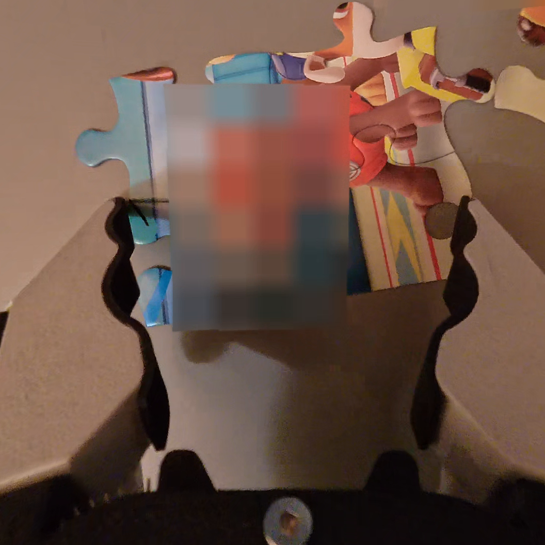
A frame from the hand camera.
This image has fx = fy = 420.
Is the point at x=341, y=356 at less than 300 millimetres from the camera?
yes

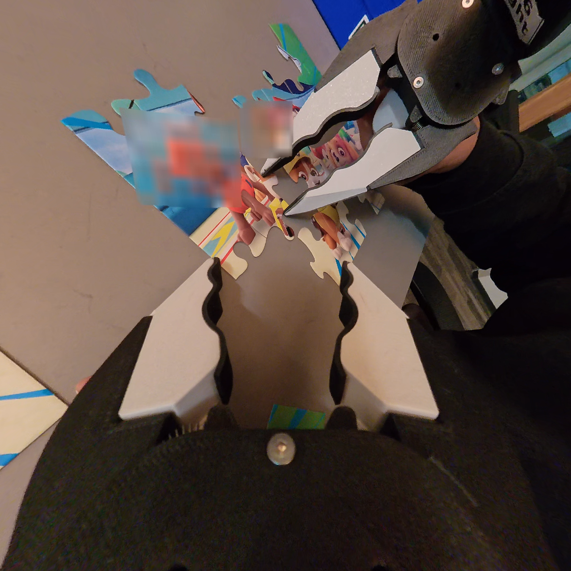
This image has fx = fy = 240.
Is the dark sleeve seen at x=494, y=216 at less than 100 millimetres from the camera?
no

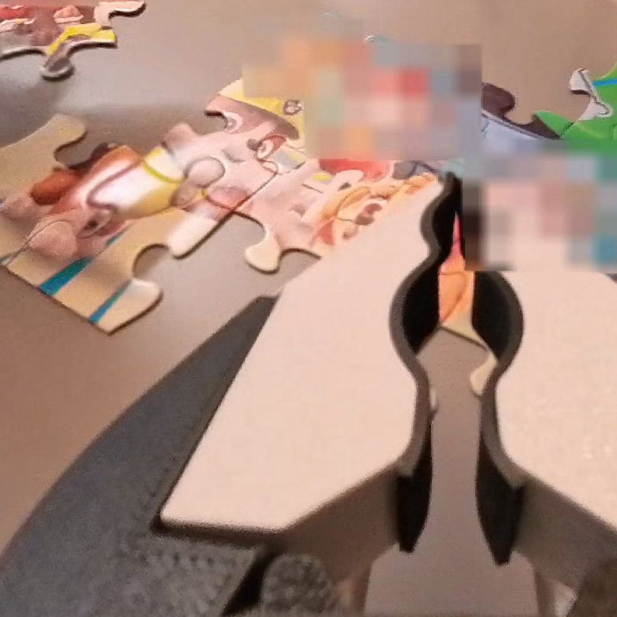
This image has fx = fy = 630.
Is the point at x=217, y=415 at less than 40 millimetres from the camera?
no

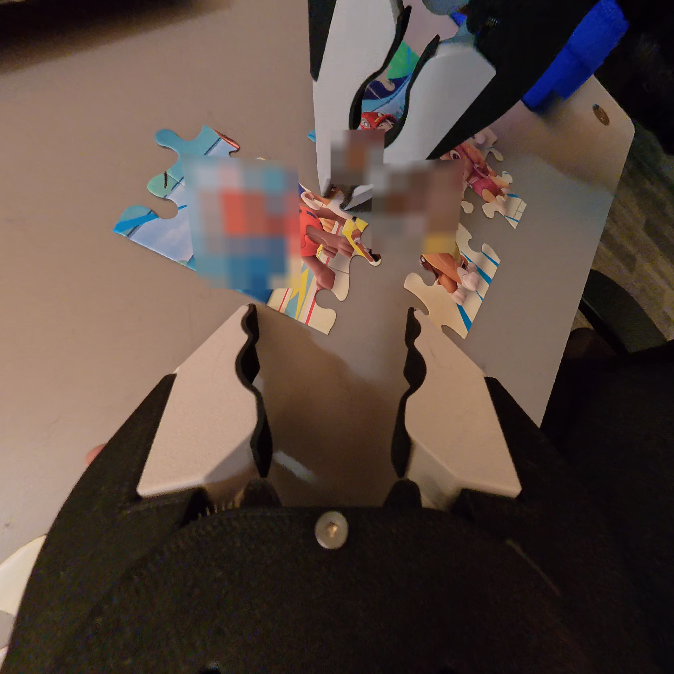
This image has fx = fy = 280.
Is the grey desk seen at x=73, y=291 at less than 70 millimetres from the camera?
no

